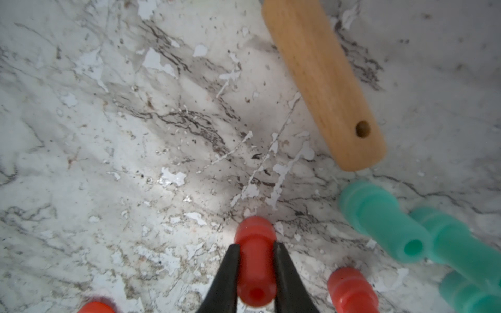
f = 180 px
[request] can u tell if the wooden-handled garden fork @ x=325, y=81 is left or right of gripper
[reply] right
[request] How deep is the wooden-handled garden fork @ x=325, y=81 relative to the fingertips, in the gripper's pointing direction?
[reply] roughly 0.6 in
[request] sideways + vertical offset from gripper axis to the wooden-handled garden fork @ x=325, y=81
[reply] right: 1.2 in, up: 3.2 in
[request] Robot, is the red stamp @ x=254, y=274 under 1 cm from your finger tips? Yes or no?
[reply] no
